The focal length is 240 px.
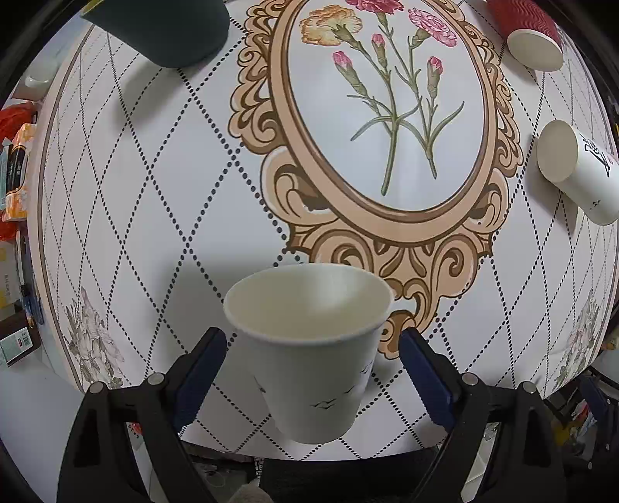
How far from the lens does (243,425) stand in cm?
17.1

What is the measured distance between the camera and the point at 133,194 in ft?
0.448

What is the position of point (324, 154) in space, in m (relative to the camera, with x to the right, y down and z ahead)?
(0.008, -0.063, 0.127)

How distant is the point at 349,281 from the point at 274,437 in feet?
0.534

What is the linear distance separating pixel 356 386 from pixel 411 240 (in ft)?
0.291

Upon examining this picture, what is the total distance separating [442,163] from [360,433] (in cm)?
21.9

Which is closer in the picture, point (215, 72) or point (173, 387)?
point (173, 387)

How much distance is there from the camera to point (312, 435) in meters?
0.102

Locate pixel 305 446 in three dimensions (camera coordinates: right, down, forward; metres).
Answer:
(-0.005, 0.169, 0.172)

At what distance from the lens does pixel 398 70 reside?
0.111m

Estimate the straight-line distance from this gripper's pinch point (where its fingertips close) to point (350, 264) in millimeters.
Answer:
42

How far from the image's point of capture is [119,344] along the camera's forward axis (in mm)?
165

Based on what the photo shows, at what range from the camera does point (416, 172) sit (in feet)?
0.412

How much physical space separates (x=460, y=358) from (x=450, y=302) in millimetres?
54

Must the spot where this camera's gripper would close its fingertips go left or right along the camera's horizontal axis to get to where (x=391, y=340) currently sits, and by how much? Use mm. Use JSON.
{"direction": "right", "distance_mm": 54}

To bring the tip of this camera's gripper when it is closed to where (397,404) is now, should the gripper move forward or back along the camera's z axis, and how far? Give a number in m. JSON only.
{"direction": "forward", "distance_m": 0.028}

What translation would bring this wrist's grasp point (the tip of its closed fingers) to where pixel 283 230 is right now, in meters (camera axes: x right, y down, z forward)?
(-0.016, -0.054, 0.007)

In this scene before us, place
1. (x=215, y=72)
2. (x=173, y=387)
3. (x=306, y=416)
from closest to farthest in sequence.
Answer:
(x=173, y=387), (x=306, y=416), (x=215, y=72)

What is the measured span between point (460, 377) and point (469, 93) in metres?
0.180

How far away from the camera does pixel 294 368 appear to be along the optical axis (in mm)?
77

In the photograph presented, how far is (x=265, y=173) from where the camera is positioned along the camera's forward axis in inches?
5.15

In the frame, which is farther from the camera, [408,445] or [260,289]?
[408,445]

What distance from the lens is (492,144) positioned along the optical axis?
0.116 m

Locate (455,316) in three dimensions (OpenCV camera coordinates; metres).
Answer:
(0.101, 0.037, 0.142)

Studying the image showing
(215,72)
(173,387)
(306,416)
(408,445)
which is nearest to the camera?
(173,387)

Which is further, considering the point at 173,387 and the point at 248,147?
the point at 248,147

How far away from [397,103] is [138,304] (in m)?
0.238
